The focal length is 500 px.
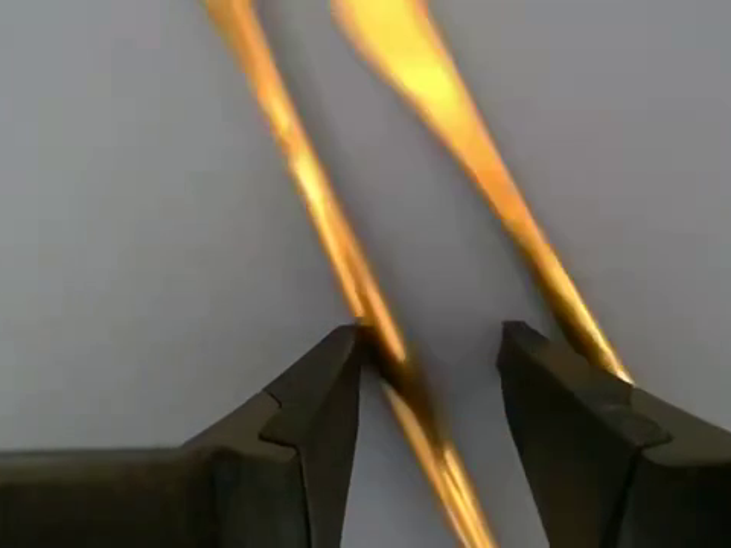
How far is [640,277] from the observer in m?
0.107

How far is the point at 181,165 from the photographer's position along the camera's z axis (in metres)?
0.115

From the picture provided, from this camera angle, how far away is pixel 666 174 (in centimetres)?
10.5

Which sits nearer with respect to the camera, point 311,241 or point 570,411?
point 570,411

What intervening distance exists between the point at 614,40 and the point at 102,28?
115mm

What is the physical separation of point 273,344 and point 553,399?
0.064 metres

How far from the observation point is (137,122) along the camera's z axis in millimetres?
115

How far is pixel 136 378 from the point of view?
0.120m

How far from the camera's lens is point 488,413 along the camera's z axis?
0.112 meters

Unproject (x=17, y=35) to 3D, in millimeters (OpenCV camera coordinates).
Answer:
(-82, -56, 117)

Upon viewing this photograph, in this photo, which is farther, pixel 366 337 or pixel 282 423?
pixel 366 337

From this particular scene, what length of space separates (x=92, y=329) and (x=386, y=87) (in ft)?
0.295

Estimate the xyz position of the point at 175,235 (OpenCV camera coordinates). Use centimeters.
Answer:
(-4.4, -0.9, 11.7)

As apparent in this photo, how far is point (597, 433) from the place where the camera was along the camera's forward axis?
0.212 ft

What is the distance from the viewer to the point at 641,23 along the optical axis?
0.103 m

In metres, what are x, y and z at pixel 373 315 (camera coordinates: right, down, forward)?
(0.002, 0.009, 0.112)

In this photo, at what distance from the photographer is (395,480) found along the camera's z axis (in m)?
0.116

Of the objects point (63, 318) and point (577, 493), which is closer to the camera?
point (577, 493)

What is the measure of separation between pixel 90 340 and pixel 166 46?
72 millimetres

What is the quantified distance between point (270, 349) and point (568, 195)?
0.076 meters

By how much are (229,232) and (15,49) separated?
66 mm
